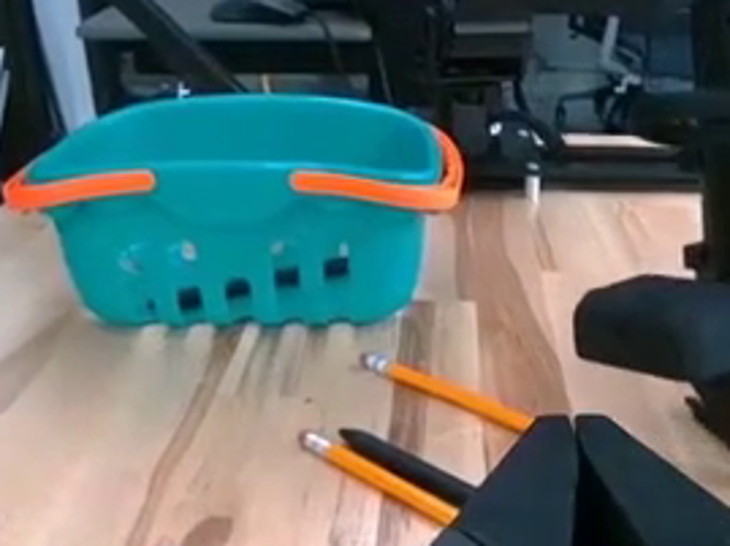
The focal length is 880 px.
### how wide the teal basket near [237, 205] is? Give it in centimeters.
approximately 20.7 cm

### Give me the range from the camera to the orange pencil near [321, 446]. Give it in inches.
approximately 15.6 in

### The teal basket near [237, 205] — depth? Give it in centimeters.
approximately 44.7 cm

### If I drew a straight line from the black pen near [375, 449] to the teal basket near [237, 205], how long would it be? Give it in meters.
approximately 0.148 m

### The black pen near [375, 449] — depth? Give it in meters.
approximately 0.396 m

